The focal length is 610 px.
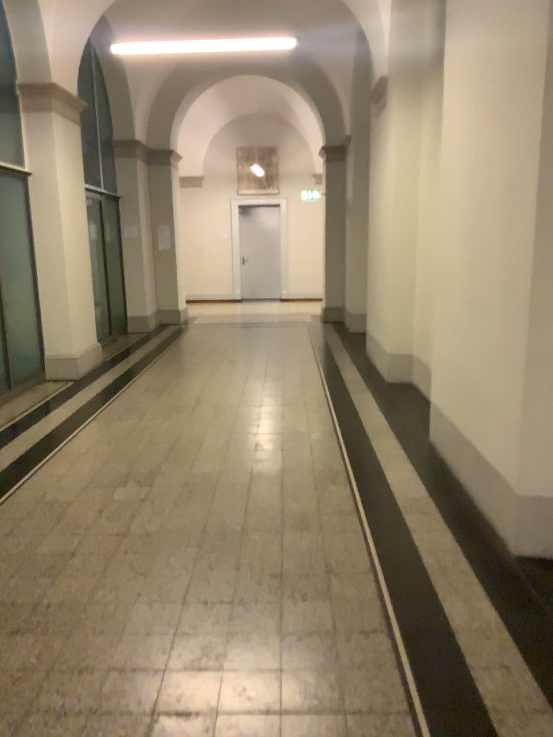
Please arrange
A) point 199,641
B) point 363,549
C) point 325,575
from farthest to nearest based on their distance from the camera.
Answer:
point 363,549, point 325,575, point 199,641

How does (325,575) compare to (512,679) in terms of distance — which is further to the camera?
(325,575)

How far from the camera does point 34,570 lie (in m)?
2.74

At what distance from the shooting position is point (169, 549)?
290 centimetres

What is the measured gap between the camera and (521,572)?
8.67 ft

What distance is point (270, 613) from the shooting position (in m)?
2.40

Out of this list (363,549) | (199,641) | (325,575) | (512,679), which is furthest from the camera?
(363,549)

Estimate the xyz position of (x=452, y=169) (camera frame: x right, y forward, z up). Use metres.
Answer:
(1.11, 3.81, 1.19)

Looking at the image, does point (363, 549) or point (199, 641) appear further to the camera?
point (363, 549)

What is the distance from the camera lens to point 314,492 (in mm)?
3545

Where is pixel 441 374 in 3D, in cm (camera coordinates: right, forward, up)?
(113, 416, -9)

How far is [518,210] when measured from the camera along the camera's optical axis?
8.84 ft

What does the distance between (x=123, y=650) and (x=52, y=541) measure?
100cm

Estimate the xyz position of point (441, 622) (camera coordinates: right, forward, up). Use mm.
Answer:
(627, 2307, -992)

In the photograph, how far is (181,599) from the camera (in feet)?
8.22

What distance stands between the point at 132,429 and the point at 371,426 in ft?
6.17

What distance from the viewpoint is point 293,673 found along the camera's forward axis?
6.78 feet

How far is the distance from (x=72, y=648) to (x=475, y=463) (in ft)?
7.29

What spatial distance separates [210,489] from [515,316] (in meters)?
1.96

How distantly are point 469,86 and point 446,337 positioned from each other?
59.5 inches

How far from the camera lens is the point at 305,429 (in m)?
4.73

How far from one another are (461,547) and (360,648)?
903 millimetres
